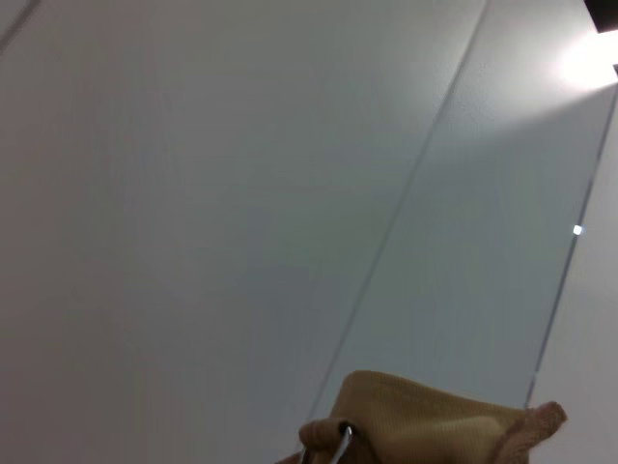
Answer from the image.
Point 459,319 or point 339,312: which one is farther away from the camera? point 459,319
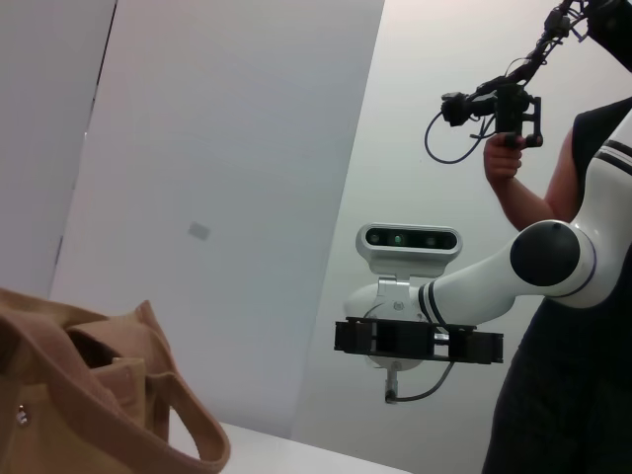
Point 509,39 or point 363,61: which one is farther away from the camera? point 509,39
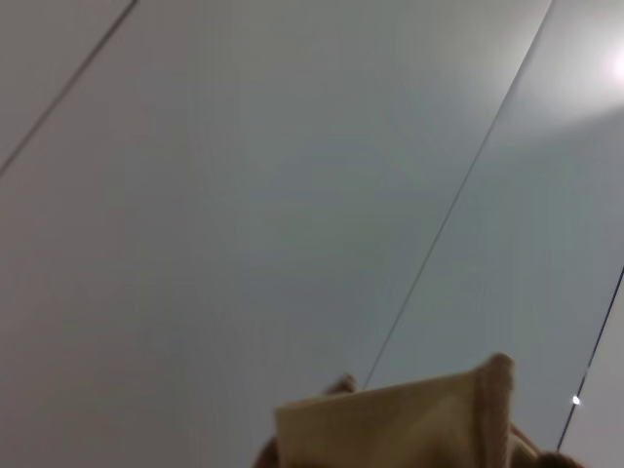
Point 590,145 or point 366,237: which one is farther away from the camera? point 590,145
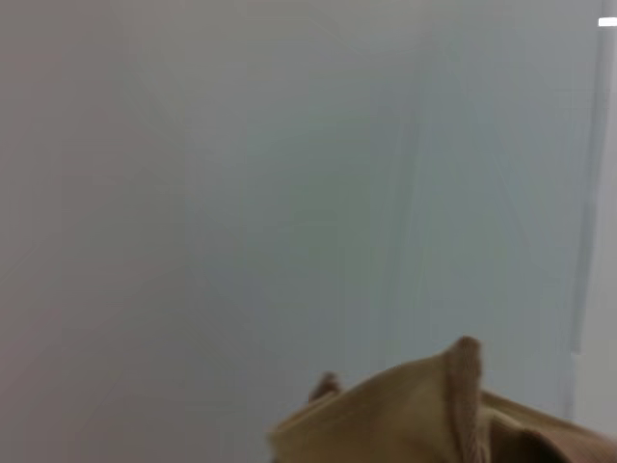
Point 334,252 or point 101,116: which one is farther away from the camera? point 334,252
